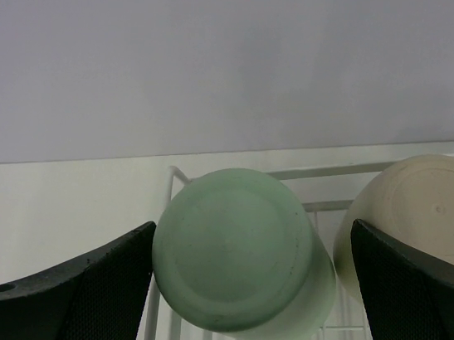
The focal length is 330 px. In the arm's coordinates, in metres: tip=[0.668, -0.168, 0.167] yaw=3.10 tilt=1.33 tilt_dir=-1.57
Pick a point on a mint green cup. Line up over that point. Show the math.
Mint green cup: pixel (244, 269)
Going straight down, the gripper lands at: (251, 227)
Gap right in the image: about 0.003 m
Gap up in the image: about -0.025 m
Image right, in the arm's axes = (cos(yaw), sin(yaw)) = (cos(3.10), sin(3.10)) = (-0.999, 0.042)
Image up, in the arm's axes = (-sin(yaw), cos(yaw)) = (-0.042, -0.999)
Move = gap right * image right + gap up * image up = 0.003 * (-0.999, 0.042) + (-0.025) * (-0.042, -0.999) = (-0.002, 0.025) m
New position = tip + move = (0.668, -0.168) + (-0.002, 0.025) = (0.666, -0.143) m
Length of the move = sqrt((-0.002)^2 + 0.025^2) = 0.025 m
Already lined up (within 0.02 m)? 0.025 >= 0.02, so no
